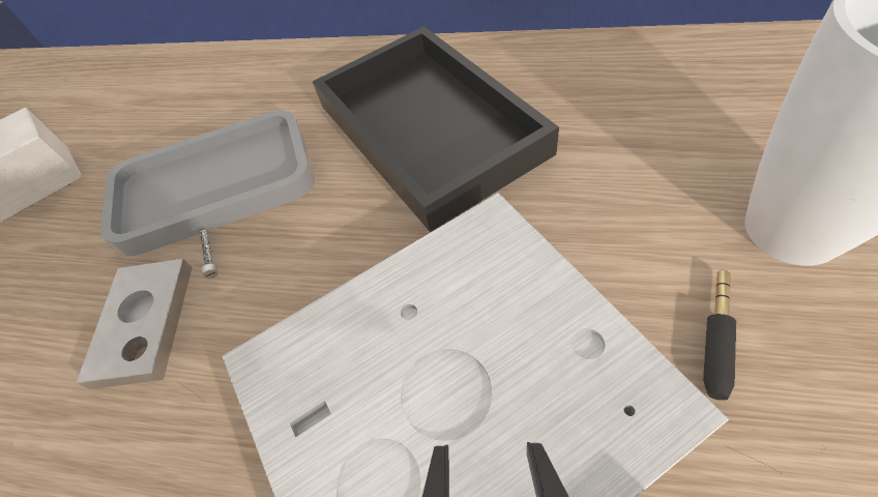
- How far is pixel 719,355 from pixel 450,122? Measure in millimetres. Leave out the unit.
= 229
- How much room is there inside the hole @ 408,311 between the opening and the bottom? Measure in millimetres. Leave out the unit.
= 4
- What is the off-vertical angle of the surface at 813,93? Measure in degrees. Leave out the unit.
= 4
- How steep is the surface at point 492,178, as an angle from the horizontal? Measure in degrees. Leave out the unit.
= 90
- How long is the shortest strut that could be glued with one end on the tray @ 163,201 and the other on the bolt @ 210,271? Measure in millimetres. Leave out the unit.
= 4
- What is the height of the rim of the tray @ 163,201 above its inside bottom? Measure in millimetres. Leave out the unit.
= 10
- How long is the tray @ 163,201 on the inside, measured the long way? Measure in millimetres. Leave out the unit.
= 133
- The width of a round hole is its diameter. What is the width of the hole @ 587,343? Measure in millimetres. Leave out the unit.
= 16
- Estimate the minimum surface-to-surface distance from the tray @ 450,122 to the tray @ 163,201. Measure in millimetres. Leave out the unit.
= 26
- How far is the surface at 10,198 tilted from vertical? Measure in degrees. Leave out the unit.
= 0
